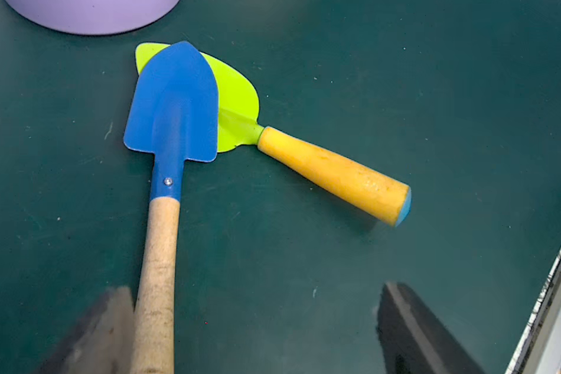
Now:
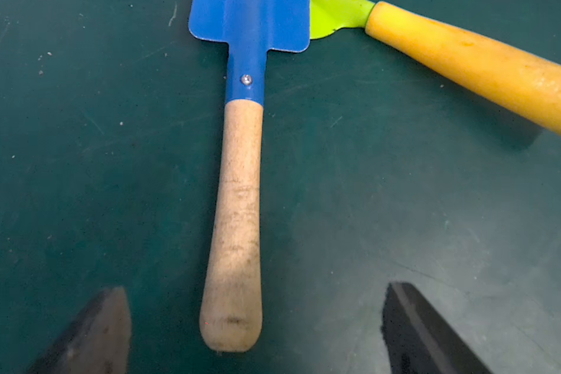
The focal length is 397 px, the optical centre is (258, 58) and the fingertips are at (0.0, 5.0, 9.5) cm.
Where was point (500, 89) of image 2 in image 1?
[344, 189]
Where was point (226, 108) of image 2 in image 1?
[151, 204]
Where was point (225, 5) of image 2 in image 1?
[153, 124]
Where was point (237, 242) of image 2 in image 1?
[157, 308]
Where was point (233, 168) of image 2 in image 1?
[155, 250]
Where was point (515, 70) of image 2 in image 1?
[352, 175]
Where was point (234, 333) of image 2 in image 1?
out of view
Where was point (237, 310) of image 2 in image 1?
[155, 363]
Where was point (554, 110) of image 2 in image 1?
[376, 203]
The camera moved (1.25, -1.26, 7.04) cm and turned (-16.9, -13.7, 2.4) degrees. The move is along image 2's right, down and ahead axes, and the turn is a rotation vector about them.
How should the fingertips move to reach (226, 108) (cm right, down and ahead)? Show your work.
Match in image 1: (151, 204)
Lens distortion: small
With the camera's turn undone = (151, 204) rotated by (16.9, 13.7, -2.4) degrees = (256, 80)
Shift in x = 256 - 226 = 30 px
Pixels from centre = 256 - 258 = -2 px
Depth = (focal length · move right - pixels from centre · move ahead) / shift = (397 · 1.25 - (-2) · 7.04) / 30 = (496.25 - (-14.08)) / 30 = 510.33 / 30 = 17.0 cm
Right of the camera = (x - centre x) · depth / focal length = (226 - 258) · 17.0 / 397 = -1.4 cm
Down from the camera = (y - centre y) · depth / focal length = (108 - 58) · 17.0 / 397 = 2.1 cm
Offset = (right, down, depth) - fingertips = (-1.4, 2.1, 17.0) - (0.0, 5.0, 9.5) = (-1.4, -2.9, 7.5) cm
Would the fingertips close on that exact spot? no
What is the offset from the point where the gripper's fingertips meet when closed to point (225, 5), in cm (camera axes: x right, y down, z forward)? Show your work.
Match in image 1: (153, 124)
Lens distortion: small
With the camera's turn undone = (153, 124) rotated by (16.9, 13.7, -2.4) degrees = (252, 7)
Shift in x = 252 - 225 = 27 px
Pixels from centre = 252 - 258 = -6 px
Depth = (focal length · move right - pixels from centre · move ahead) / shift = (397 · 1.25 - (-6) · 7.04) / 27 = (496.25 - (-42.24)) / 27 = 538.49 / 27 = 19.9 cm
Right of the camera ≈ -1.7 cm
Down from the camera ≈ -2.5 cm
Offset = (right, down, depth) - fingertips = (-1.7, -2.5, 19.9) - (0.0, 5.0, 9.5) = (-1.7, -7.5, 10.4) cm
Would the fingertips close on that exact spot? no
